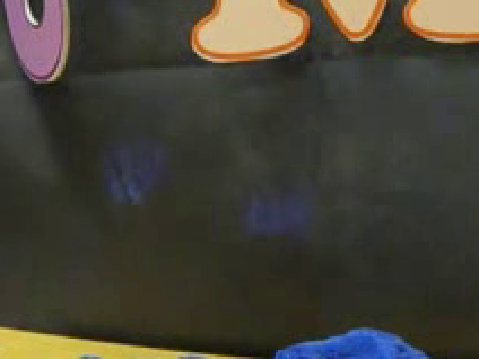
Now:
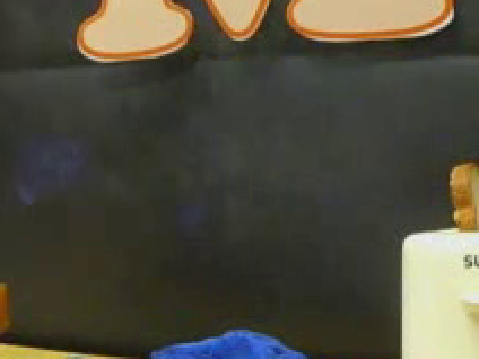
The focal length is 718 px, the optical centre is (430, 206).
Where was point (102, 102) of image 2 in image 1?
[218, 103]
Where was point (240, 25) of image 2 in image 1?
[357, 26]
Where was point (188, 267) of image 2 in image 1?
[306, 265]
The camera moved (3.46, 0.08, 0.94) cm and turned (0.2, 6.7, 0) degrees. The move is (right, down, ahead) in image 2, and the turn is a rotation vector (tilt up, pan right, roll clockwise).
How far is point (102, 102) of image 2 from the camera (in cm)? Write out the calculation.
In image 1: (218, 103)
Lens distortion: too large to triangulate
Depth ≈ 68.2 cm
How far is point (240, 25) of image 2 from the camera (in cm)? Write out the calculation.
In image 1: (357, 26)
Lens distortion: too large to triangulate
Depth ≈ 65.2 cm
